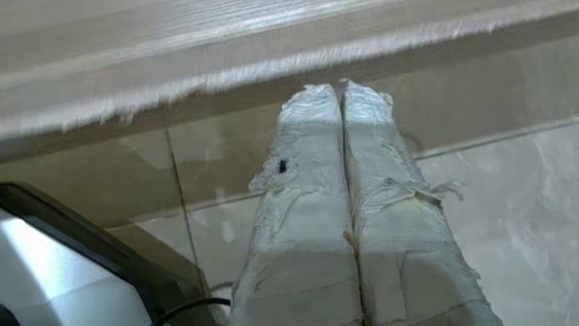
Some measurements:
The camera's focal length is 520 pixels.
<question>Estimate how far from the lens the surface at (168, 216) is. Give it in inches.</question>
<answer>The camera sees the surface at (168, 216) at a depth of 25.1 in.</answer>
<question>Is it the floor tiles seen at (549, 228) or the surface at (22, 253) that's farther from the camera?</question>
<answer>For the floor tiles seen at (549, 228) versus the surface at (22, 253), the deeper object is the floor tiles seen at (549, 228).</answer>
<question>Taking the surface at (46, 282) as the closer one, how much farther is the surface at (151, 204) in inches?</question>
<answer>Depth-wise, the surface at (151, 204) exceeds the surface at (46, 282) by 9.6 in.</answer>
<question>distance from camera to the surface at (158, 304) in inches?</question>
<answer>The z-distance from the camera to the surface at (158, 304) is 16.4 in.</answer>
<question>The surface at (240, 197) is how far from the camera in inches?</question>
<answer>The estimated depth of the surface at (240, 197) from the camera is 25.2 in.</answer>
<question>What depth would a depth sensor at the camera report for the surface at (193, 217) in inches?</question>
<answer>The distance between the camera and the surface at (193, 217) comes out to 25.1 in.</answer>
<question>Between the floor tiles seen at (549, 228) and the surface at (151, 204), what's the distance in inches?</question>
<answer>Between the floor tiles seen at (549, 228) and the surface at (151, 204), the distance is 19.7 in.</answer>
